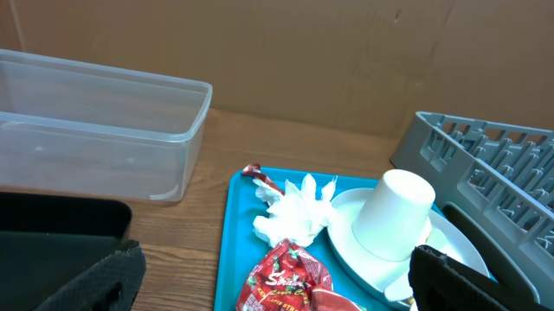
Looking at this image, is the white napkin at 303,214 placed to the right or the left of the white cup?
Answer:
Left.
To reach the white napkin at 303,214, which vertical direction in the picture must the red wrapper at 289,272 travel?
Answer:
Up.
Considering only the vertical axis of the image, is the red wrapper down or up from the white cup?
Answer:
Down.
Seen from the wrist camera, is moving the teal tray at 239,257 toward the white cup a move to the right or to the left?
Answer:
Right.
